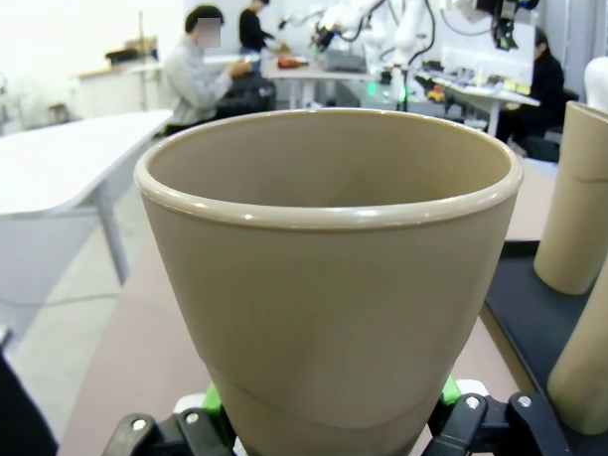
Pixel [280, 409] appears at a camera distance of 7 centimeters.
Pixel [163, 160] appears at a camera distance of 8 centimeters.
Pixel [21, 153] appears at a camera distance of 66 centimeters.
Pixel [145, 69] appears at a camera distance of 271 centimeters.
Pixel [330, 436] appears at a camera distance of 8 centimeters.
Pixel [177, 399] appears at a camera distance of 19 centimeters.
